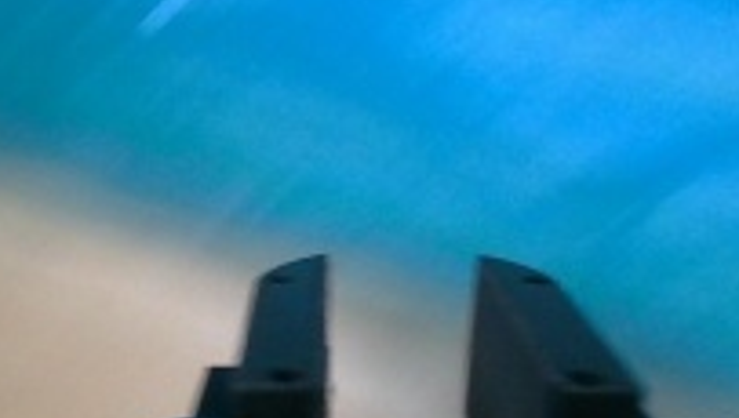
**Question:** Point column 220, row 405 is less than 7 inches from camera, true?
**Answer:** yes

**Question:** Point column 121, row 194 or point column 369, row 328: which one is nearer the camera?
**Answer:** point column 369, row 328

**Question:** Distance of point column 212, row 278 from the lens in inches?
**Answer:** 6.3

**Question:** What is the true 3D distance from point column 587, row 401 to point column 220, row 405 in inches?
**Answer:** 1.5

